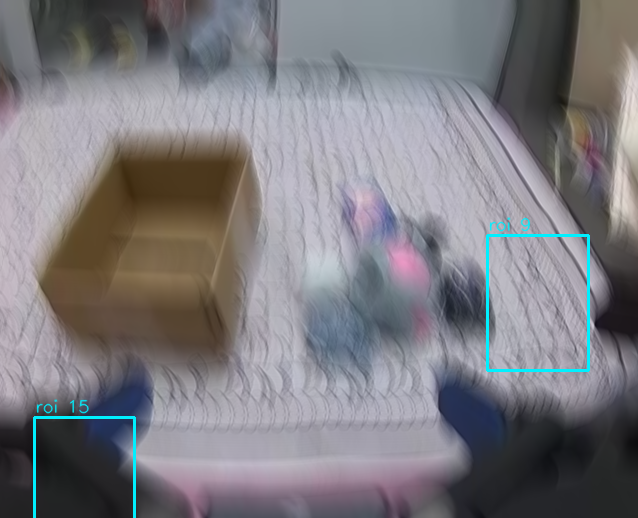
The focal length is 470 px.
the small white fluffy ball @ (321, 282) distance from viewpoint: 17.5 in
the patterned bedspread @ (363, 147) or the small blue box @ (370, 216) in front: the small blue box
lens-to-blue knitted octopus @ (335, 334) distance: 16.7 in
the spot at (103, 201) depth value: 17.7 in
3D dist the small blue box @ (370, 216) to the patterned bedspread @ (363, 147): 7.4 in
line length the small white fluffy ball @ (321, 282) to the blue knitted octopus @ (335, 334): 2.1 in
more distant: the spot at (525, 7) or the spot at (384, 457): the spot at (525, 7)
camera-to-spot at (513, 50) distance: 64.1 in
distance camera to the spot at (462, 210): 24.1 in
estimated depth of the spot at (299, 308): 18.1 in
